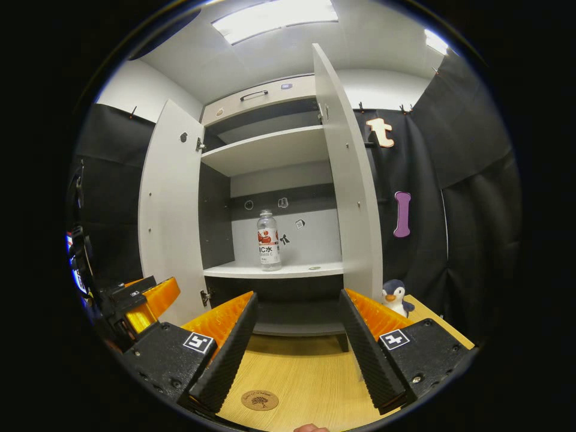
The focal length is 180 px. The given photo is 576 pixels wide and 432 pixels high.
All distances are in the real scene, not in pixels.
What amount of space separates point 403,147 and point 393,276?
34.04 inches

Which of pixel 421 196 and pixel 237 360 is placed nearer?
pixel 237 360

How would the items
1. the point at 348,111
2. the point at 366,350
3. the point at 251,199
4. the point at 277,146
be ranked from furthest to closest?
the point at 251,199
the point at 277,146
the point at 348,111
the point at 366,350

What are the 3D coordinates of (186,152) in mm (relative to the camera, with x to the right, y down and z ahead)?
(-371, -273, 546)

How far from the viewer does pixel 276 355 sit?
0.400 meters

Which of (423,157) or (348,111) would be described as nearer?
(348,111)

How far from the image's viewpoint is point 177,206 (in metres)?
0.504

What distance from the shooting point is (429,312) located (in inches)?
16.24

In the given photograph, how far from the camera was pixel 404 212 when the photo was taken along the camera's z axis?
0.829 m

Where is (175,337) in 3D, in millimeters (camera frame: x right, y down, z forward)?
(-60, 69, 56)

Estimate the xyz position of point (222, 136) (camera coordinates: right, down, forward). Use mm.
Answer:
(-327, -457, 774)

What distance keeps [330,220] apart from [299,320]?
455 mm

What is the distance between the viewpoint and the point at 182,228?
1.695 ft

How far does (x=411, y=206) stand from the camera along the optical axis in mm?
818

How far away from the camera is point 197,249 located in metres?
0.572

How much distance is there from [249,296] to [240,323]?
0.148 feet

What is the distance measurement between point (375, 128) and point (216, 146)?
3.003 ft

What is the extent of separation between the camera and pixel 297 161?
0.767m

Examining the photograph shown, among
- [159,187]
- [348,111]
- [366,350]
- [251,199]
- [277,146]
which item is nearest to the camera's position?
[366,350]

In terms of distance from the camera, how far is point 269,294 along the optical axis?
731mm

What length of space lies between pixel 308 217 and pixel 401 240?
0.542 meters

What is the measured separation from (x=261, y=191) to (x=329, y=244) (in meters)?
0.408

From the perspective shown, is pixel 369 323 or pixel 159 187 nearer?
pixel 369 323
